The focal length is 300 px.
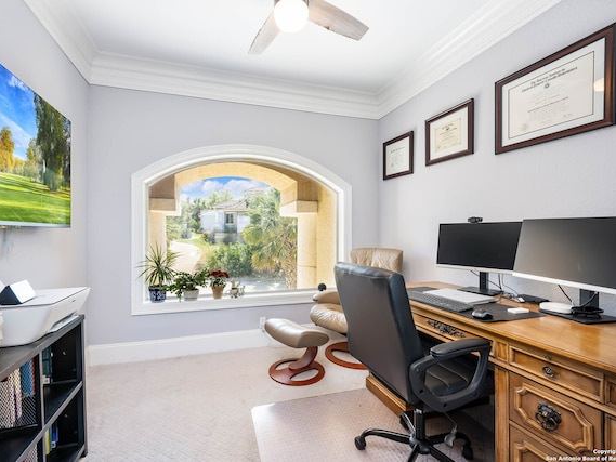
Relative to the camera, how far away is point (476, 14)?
222 cm

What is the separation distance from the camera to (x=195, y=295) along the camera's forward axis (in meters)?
2.99

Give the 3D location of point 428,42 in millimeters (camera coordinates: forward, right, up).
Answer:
(2567, 993, 1571)

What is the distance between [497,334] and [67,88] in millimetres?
3193

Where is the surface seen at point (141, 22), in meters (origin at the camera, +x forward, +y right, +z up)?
(2.19, -1.26, 1.57)

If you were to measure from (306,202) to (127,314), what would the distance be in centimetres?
226

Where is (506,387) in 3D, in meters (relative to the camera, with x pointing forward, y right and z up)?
(1.37, 0.86, -0.69)

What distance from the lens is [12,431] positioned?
110 cm

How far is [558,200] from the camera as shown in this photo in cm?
189

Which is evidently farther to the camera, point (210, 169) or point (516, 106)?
point (210, 169)

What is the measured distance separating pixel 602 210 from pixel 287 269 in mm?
2708

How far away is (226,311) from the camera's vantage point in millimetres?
3061

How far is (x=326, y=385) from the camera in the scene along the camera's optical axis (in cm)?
240

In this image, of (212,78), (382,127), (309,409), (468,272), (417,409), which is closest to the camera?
(417,409)

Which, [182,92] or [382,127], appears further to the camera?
[382,127]

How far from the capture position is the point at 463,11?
220 centimetres

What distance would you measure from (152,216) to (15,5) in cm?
182

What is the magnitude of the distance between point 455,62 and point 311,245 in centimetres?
231

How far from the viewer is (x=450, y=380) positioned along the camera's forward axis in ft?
4.94

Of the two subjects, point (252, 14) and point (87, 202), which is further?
point (87, 202)

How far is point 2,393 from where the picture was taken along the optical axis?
1089 millimetres

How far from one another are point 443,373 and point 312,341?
1017 millimetres

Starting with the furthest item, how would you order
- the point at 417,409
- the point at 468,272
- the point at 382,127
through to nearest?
the point at 382,127, the point at 468,272, the point at 417,409
